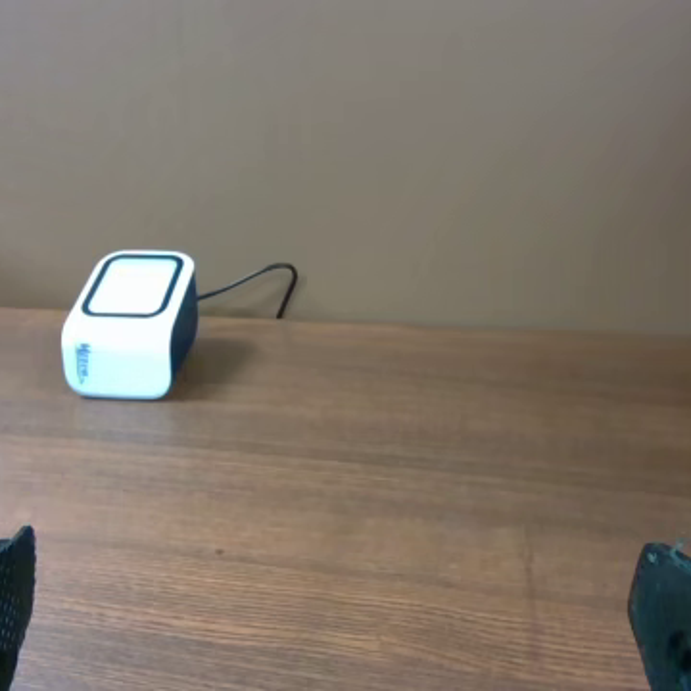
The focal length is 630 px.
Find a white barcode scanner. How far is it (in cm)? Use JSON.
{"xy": [131, 325], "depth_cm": 48.3}
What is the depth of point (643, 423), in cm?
46.4
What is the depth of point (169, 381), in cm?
49.2
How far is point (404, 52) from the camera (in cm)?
51.8
